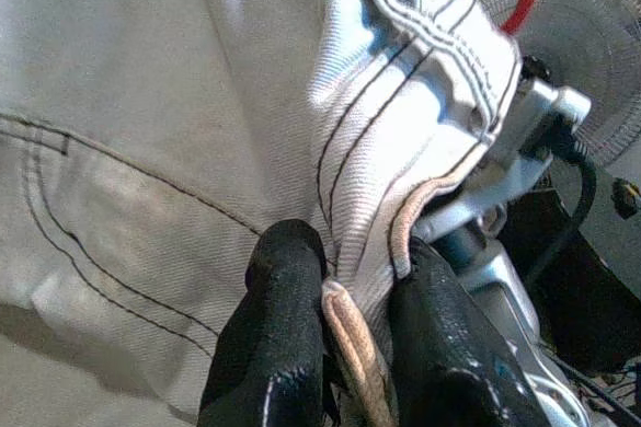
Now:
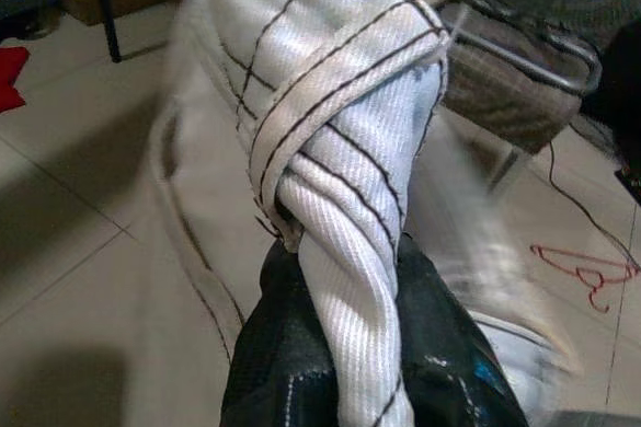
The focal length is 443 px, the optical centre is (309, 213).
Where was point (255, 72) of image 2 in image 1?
moved
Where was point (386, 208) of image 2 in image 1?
moved
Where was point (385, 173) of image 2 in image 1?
moved
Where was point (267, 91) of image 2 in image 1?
moved
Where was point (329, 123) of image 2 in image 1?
moved
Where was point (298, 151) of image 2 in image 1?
moved
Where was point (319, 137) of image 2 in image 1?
moved
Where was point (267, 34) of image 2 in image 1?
moved
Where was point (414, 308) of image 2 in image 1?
on the gripper
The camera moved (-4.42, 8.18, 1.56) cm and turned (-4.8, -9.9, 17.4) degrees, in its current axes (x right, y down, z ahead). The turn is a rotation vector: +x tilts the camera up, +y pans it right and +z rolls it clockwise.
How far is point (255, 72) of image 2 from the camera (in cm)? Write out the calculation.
Match in image 1: it moved, so can't triangulate
Depth ≈ 7.7 cm
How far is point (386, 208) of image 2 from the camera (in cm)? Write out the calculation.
Match in image 1: it moved, so can't triangulate
Depth ≈ 6.2 cm
